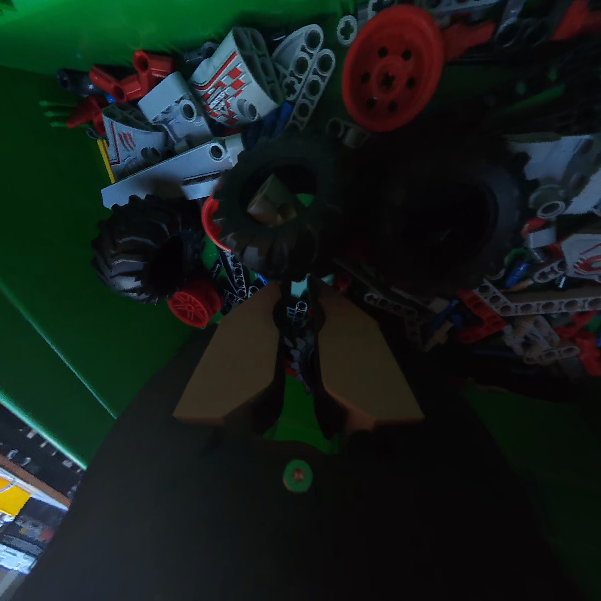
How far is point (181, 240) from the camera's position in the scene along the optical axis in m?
0.141

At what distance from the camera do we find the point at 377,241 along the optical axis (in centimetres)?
8.9

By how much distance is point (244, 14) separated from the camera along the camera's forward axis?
84 mm

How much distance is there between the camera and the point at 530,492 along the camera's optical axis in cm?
12.0

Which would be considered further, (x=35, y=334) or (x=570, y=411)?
(x=570, y=411)

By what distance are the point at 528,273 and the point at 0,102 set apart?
23.7 centimetres

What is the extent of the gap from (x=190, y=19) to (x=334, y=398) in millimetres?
129

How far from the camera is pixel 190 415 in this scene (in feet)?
0.212

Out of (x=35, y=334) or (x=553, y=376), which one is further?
(x=553, y=376)

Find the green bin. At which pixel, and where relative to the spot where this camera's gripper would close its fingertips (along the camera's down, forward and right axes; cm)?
[58, 227], offset (-2.0, -3.0, -11.7)

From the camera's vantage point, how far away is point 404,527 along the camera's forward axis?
43 millimetres

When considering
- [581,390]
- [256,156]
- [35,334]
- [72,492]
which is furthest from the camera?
[72,492]

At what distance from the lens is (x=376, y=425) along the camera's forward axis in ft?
0.206

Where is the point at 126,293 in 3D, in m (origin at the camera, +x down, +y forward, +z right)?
(-0.004, 0.122, -0.084)

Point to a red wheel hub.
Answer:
(392, 65)

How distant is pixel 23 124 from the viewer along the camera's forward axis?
0.107 metres

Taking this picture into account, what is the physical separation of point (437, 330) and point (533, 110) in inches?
4.04

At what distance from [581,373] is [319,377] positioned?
0.160 metres

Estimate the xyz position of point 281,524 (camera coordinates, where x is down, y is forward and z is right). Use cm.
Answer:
(3.9, 4.4, -0.3)
